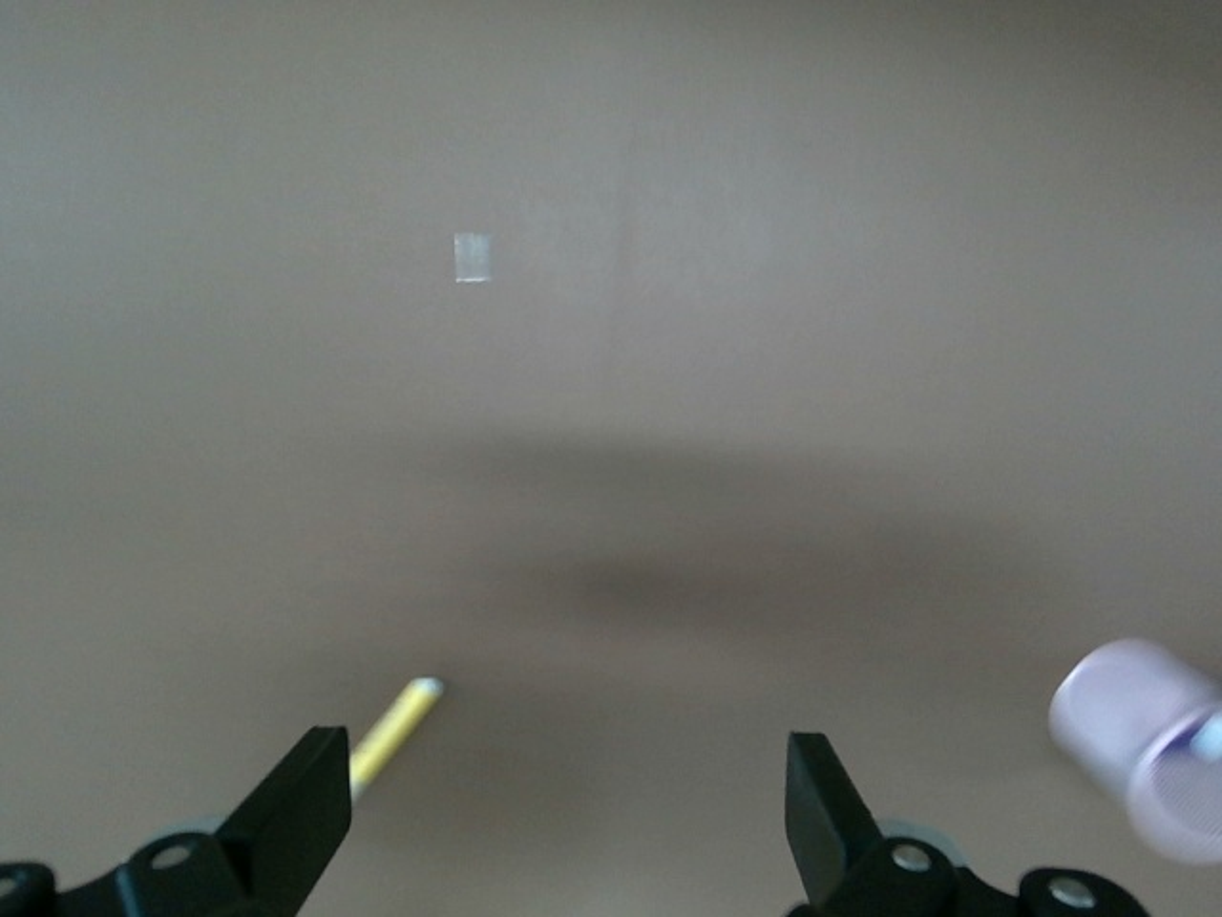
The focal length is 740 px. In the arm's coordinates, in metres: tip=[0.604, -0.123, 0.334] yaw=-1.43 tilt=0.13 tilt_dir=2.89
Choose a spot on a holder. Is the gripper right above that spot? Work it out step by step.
Holder: pixel (1140, 736)
Where the gripper would land: (626, 454)
Error right in the image ~ 0.310 m
Error up in the image ~ -0.162 m
Image right, in the arm's axes = (cos(yaw), sin(yaw)) = (cos(-1.43), sin(-1.43)) = (0.140, -0.990)
Image up, in the arm's axes = (-sin(yaw), cos(yaw)) = (0.990, 0.140)
Move = error right * image right + error up * image up = 0.310 * (0.140, -0.990) + (-0.162) * (0.990, 0.140) = (-0.117, -0.330) m
Goal = tip + move = (0.604, -0.123) + (-0.117, -0.330) = (0.487, -0.453) m
Distance to move = sqrt((-0.117)**2 + (-0.330)**2) = 0.350 m
Lined up (within 0.02 m)? 0.350 >= 0.02, so no
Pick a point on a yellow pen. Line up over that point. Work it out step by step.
Yellow pen: pixel (398, 725)
Where the gripper would land: (626, 454)
Error right in the image ~ -0.169 m
Error up in the image ~ -0.195 m
Image right, in the arm's axes = (cos(yaw), sin(yaw)) = (cos(-1.43), sin(-1.43)) = (0.140, -0.990)
Image up, in the arm's axes = (-sin(yaw), cos(yaw)) = (0.990, 0.140)
Move = error right * image right + error up * image up = -0.169 * (0.140, -0.990) + (-0.195) * (0.990, 0.140) = (-0.217, 0.140) m
Goal = tip + move = (0.604, -0.123) + (-0.217, 0.140) = (0.387, 0.017) m
Distance to move = sqrt((-0.217)**2 + 0.140**2) = 0.258 m
Already lined up (within 0.02 m)? 0.258 >= 0.02, so no
